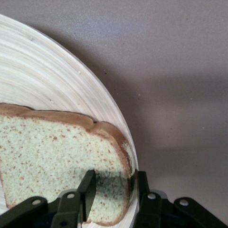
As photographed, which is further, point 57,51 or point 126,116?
point 126,116

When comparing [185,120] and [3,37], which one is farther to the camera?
[185,120]

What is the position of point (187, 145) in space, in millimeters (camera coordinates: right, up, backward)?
(76, -33, -185)

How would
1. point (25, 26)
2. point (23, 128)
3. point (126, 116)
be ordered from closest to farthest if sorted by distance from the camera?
point (25, 26) < point (23, 128) < point (126, 116)

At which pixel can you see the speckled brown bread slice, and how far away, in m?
[48, 157], 0.164 m

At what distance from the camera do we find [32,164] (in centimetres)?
17.3

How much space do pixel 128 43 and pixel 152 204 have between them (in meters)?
0.133

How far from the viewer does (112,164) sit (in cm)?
14.7

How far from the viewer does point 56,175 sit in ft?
0.553

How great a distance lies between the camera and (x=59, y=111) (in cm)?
17.4

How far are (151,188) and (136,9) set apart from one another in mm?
184

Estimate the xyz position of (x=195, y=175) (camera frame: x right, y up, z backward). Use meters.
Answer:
(0.089, -0.068, -0.192)

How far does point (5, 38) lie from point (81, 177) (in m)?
0.128

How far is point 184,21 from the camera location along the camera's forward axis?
0.509 feet

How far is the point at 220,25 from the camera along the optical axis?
0.495ft

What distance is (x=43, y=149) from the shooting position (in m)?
0.163

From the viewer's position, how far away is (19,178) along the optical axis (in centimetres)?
18.5
